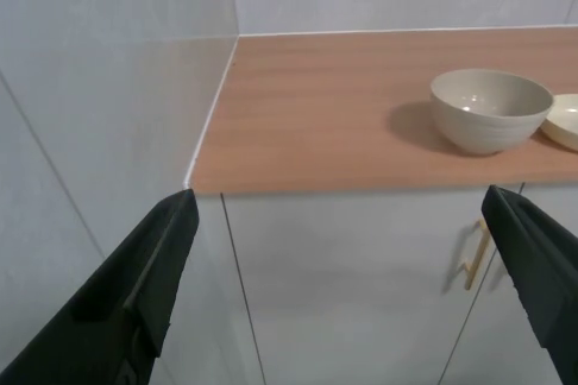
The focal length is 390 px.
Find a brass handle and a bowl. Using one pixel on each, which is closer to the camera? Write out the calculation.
Brass handle: pixel (470, 267), depth ≈ 59.4 cm
Bowl: pixel (490, 105), depth ≈ 53.6 cm
Compare the depths: 53.6 < 59.4
Closer to the camera: bowl
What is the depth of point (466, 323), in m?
0.728
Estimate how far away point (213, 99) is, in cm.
58.8
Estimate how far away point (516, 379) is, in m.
0.933
